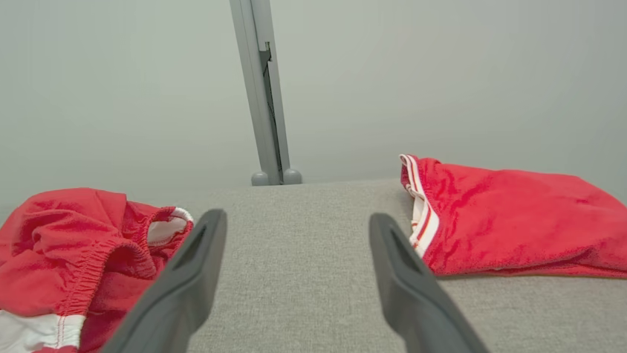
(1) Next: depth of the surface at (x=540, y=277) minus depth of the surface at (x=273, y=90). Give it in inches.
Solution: -16.1
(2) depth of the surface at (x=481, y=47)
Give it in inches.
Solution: 25.2
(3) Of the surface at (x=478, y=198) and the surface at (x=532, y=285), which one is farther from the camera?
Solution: surface at (x=478, y=198)
